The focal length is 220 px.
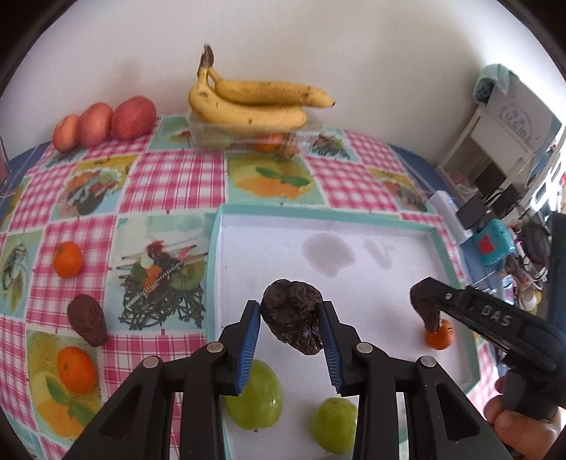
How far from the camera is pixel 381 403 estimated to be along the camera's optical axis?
0.154 feet

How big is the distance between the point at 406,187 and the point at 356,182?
0.134m

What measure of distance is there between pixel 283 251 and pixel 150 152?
0.232 m

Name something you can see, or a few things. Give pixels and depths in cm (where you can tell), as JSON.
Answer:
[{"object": "clear box", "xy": [255, 138]}, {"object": "white tray", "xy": [219, 248]}, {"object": "dark wrinkled dried fruit", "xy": [293, 322], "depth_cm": 10.6}]

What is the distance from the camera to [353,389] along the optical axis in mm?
62

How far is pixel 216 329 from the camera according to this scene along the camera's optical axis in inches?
5.51

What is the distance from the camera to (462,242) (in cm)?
31.5

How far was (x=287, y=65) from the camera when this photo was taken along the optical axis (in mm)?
278

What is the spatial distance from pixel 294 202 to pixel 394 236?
5.36 inches

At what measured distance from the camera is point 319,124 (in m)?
0.265

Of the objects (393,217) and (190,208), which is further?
(393,217)

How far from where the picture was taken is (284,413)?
0.421ft

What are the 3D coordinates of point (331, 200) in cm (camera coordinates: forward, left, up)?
(25.4, -5.4, 5.8)

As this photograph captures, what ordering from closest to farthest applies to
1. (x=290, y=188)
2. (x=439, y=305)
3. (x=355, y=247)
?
(x=439, y=305)
(x=355, y=247)
(x=290, y=188)

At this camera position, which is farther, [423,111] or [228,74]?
[423,111]

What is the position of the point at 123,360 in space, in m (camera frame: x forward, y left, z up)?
(0.117, 0.127, -0.086)

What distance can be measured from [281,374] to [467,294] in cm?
15.2

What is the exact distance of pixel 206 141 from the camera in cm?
23.2
